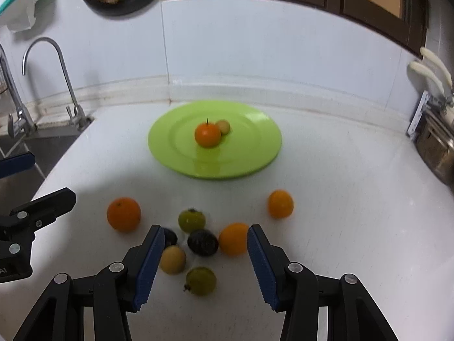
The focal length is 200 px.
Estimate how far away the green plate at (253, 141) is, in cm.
32.5
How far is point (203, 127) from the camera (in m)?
0.298
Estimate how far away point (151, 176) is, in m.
0.280
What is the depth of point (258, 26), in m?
0.311
